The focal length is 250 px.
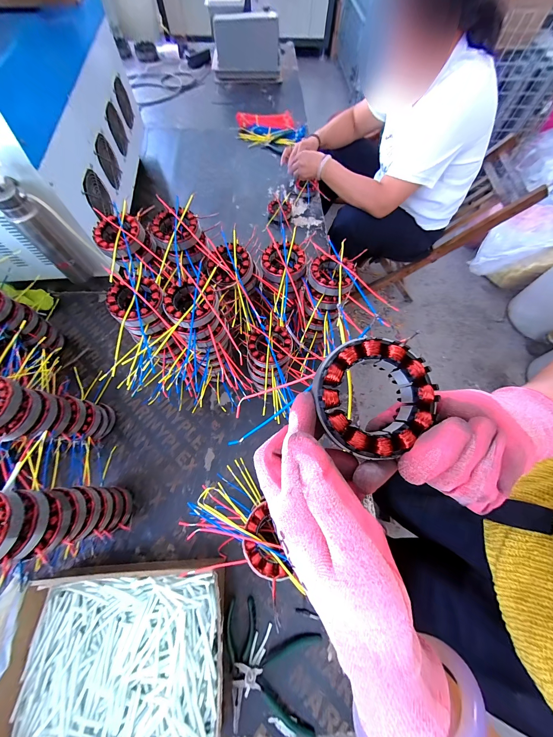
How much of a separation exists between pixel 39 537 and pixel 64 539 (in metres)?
0.044

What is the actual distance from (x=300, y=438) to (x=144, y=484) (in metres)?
0.559

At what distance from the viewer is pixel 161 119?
1.125 meters

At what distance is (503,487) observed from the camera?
0.563ft

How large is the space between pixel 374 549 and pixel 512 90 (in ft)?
6.619

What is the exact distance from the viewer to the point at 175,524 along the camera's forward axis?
53.6 centimetres

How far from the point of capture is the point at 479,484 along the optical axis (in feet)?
0.517

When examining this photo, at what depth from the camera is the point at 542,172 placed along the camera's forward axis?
1.393 meters

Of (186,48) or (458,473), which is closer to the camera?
(458,473)

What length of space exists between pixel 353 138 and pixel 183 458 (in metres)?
1.291

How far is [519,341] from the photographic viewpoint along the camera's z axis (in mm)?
1321

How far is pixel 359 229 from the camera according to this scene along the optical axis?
89.5 centimetres

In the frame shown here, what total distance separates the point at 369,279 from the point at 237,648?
159.0cm

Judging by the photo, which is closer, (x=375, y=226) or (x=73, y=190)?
(x=73, y=190)

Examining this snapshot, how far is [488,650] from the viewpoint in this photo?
34.2 centimetres

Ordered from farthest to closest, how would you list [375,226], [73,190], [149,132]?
[149,132], [375,226], [73,190]

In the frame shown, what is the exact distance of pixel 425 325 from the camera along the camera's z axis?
1.352 m

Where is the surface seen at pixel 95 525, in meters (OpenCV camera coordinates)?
(-0.311, 0.269, 0.433)

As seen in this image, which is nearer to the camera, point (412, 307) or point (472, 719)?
point (472, 719)

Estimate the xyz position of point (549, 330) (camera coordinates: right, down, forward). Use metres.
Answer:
(1.308, -0.181, 1.211)

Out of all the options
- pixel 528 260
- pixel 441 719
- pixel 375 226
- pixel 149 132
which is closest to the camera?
pixel 441 719

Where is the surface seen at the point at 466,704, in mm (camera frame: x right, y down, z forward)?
(100, 177, 133)

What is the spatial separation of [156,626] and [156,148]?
5.022 ft
